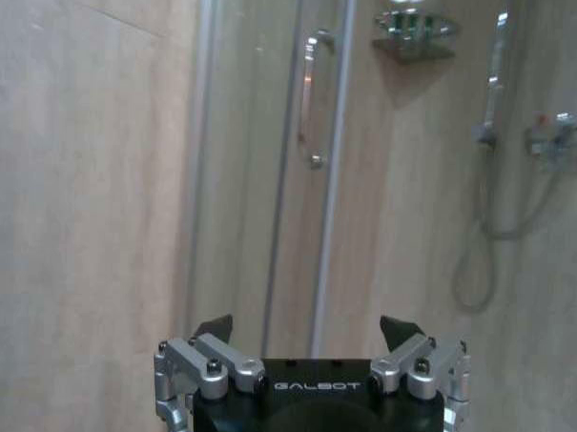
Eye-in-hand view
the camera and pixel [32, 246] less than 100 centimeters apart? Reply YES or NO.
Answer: YES.
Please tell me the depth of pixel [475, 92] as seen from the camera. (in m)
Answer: Pixel [475, 92] sits about 1.054 meters away.
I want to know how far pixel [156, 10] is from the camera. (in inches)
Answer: Somewhere near 28.5 inches.
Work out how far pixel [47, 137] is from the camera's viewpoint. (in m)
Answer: 0.633 meters from the camera.
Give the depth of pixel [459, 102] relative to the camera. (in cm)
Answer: Roughly 109.4 centimeters.
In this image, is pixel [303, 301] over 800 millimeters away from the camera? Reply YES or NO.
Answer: YES.
